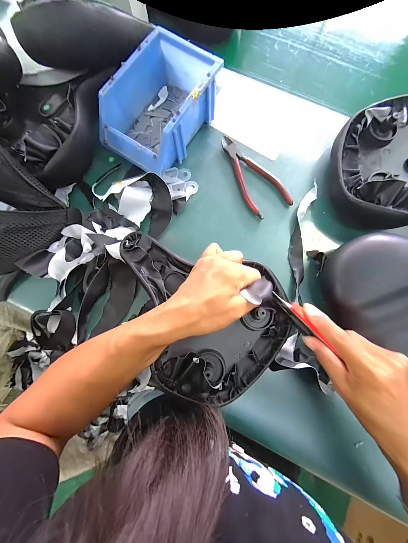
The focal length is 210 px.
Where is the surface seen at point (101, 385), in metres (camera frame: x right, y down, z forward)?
(-0.103, 0.114, 0.212)

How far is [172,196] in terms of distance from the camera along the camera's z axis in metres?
0.328

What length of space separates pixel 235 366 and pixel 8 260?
34.8 cm

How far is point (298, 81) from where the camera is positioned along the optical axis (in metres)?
0.399

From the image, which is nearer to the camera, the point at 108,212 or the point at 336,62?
the point at 108,212

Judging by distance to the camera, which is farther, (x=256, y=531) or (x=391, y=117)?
(x=391, y=117)

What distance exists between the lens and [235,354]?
270 mm

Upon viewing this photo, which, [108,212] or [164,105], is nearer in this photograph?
[108,212]

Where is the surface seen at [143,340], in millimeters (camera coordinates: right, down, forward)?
(-56, 64, 196)

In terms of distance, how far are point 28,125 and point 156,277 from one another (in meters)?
0.323

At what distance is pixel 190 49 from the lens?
0.304 m

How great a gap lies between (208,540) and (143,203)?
0.346 meters

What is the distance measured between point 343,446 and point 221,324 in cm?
28.3

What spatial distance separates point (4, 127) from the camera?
318 millimetres

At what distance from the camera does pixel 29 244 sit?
0.298 m

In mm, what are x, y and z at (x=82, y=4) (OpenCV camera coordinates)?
(-154, -340, 268)

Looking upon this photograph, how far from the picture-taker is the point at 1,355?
633mm

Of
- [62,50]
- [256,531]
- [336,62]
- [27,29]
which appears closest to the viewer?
[256,531]

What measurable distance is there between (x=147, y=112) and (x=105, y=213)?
197 mm

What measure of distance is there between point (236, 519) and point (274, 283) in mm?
204

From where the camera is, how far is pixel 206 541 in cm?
12.7

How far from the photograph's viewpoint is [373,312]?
25.8cm

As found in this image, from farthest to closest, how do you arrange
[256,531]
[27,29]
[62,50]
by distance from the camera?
[62,50] → [27,29] → [256,531]
